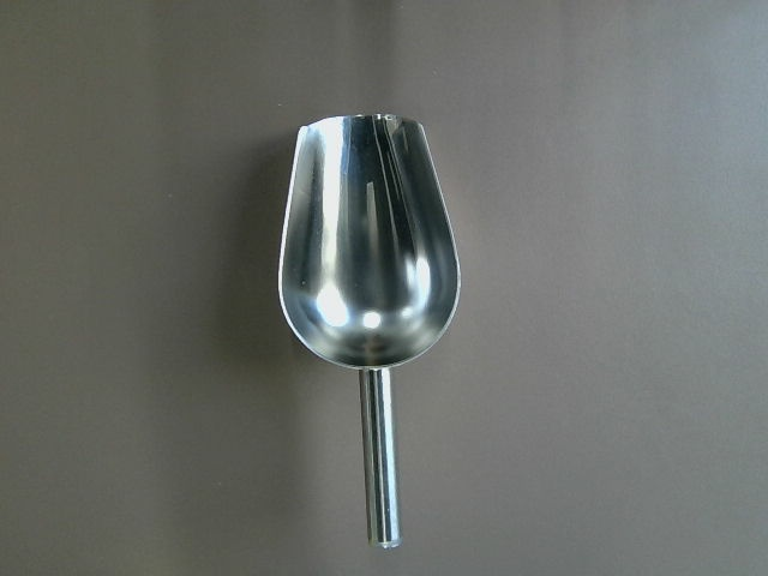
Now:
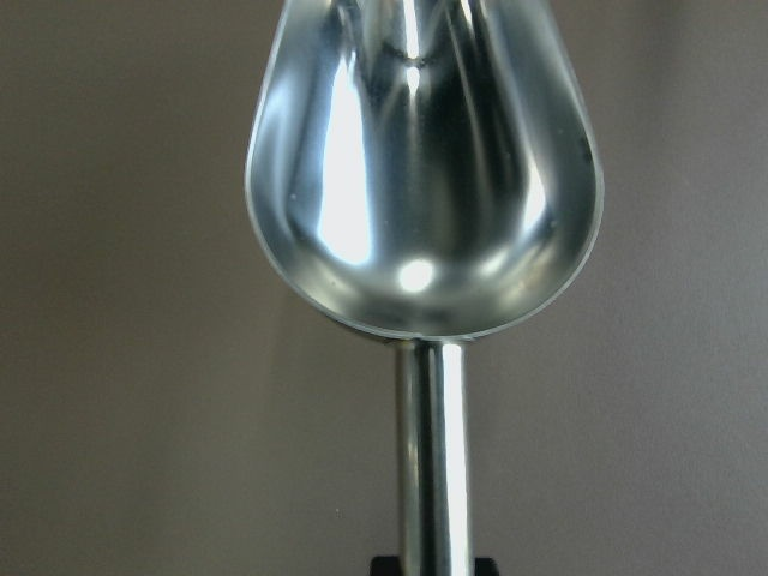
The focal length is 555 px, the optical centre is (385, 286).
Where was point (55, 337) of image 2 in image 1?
out of view
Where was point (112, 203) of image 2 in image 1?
out of view
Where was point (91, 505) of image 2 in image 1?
[35, 536]
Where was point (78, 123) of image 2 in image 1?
out of view
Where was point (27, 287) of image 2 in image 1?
out of view
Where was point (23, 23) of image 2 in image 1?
out of view
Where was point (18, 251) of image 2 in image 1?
out of view
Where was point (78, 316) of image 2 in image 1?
out of view
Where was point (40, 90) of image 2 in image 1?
out of view
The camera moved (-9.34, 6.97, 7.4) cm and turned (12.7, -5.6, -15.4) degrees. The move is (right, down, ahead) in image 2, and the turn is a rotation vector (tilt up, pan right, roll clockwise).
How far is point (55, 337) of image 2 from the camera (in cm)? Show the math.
Match in image 1: out of view, so can't triangulate
Depth by eye ≈ 26.8 cm
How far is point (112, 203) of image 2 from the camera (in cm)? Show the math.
Match in image 1: out of view, so can't triangulate
Depth by eye ≈ 27.6 cm
